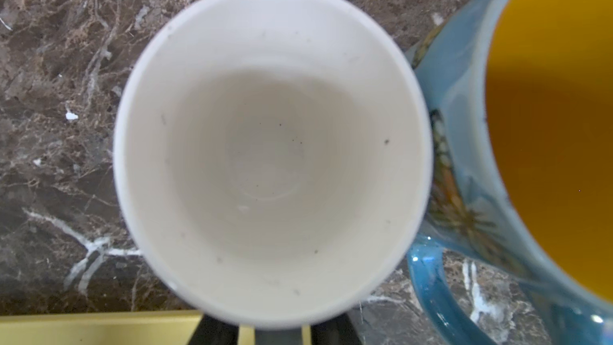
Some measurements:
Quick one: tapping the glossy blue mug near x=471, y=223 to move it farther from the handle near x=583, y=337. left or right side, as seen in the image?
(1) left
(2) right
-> 2
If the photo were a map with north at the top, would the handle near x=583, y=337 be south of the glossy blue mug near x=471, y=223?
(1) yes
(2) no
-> 1
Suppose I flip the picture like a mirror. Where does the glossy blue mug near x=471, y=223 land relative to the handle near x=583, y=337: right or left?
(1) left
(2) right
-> 2
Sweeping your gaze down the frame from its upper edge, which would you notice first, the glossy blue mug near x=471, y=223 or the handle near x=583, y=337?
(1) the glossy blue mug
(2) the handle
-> 1
